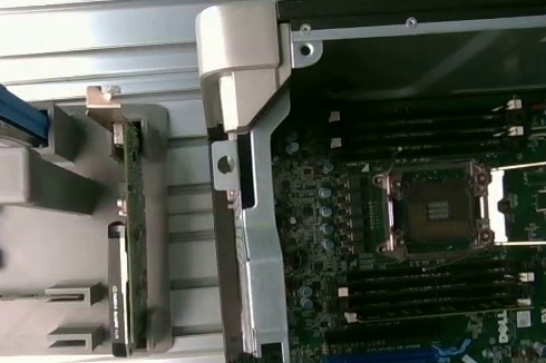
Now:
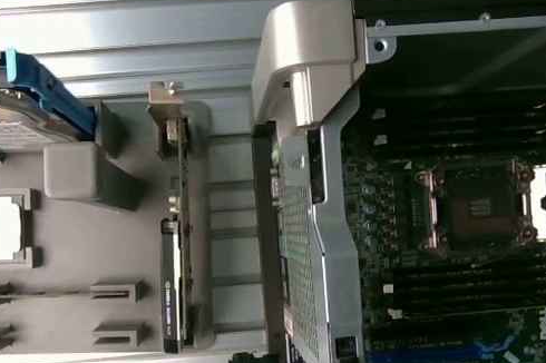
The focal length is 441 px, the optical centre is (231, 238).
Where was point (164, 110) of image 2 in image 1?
[107, 114]
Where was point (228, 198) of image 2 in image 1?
[188, 201]
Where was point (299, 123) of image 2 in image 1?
[226, 127]
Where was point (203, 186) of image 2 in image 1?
[160, 189]
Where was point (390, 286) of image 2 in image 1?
[345, 290]
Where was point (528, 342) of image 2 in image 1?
[487, 345]
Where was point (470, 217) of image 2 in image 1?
[428, 220]
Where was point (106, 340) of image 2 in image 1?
[62, 343]
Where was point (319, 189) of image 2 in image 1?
[250, 194]
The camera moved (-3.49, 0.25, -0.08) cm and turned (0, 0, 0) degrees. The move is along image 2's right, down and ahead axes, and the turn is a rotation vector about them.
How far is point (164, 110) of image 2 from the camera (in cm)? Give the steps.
In image 1: (107, 114)
Lens distortion: small
With the camera's turn undone = (107, 114) rotated by (0, 0, 0) degrees = (107, 114)
Shift in x = 107 - 164 = -57 px
Pixels from centre = 107 - 231 = -124 px
Depth = (focal length * move right - pixels from centre * move ahead) / shift = (441 * (-3.49) - (-124) * (-0.08)) / (-57) = (-1539.09 - 9.92) / (-57) = -1549.01 / (-57) = 27.2 cm
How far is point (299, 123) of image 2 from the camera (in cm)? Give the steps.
In image 1: (226, 127)
Lens distortion: small
With the camera's turn undone = (226, 127) rotated by (0, 0, 0) degrees = (226, 127)
Shift in x = 226 - 299 = -73 px
Pixels from centre = 226 - 231 = -5 px
Depth = (focal length * move right - pixels from centre * move ahead) / shift = (441 * (-3.49) - (-5) * (-0.08)) / (-73) = (-1539.09 - 0.4) / (-73) = -1539.49 / (-73) = 21.1 cm
